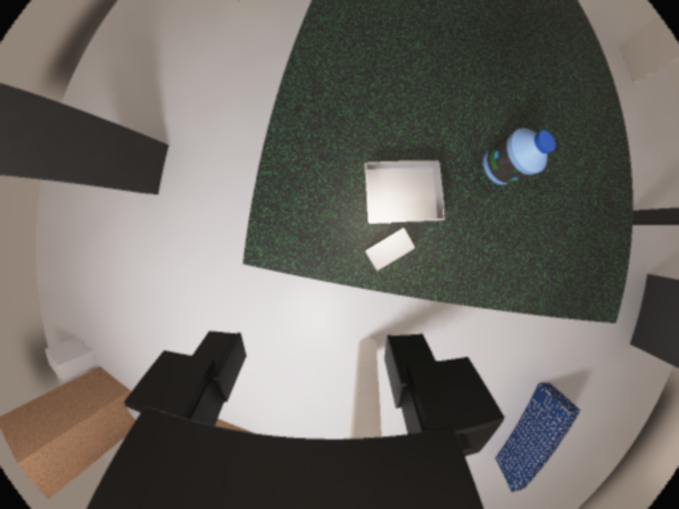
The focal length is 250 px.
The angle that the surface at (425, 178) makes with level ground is 0°.
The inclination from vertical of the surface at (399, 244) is 90°.
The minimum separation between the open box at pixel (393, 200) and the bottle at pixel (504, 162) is 9.8 cm.
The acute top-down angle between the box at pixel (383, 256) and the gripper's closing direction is 31°.
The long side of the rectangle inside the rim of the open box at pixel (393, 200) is 11.2 cm.
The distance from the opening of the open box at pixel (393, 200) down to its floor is 3.4 cm.
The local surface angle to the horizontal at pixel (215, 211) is 0°.
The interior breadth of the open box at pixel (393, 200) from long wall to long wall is 8.8 cm.
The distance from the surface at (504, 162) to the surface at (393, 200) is 19.3 cm.
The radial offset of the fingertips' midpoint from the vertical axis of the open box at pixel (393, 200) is 14.1 cm.
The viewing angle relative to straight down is 7°.
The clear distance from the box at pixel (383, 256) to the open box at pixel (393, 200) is 0.9 cm.
